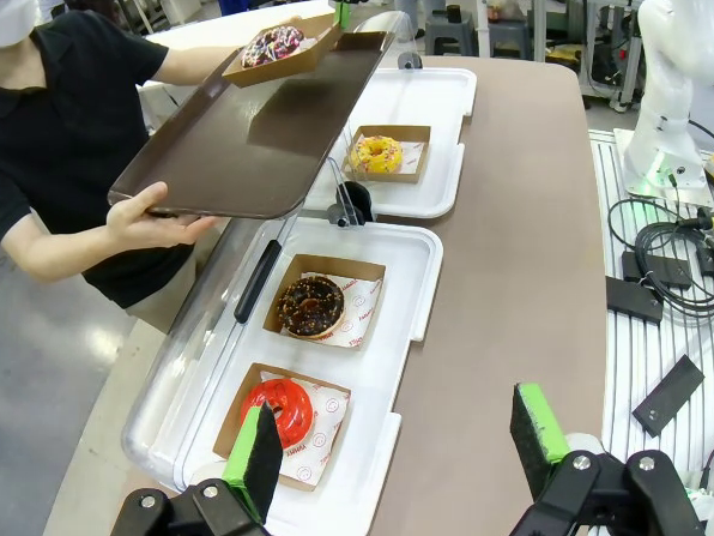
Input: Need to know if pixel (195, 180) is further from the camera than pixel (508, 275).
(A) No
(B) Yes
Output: A
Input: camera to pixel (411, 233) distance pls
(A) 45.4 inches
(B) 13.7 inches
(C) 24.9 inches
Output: C
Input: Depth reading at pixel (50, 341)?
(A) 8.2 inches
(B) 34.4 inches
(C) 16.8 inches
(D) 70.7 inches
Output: D
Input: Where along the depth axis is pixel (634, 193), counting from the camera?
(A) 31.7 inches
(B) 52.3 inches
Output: A
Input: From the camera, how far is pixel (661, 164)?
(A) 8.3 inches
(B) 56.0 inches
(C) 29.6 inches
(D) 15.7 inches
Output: C
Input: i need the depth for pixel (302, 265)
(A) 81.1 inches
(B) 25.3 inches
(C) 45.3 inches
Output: B
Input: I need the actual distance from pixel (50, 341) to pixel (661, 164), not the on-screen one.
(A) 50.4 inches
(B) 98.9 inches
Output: B
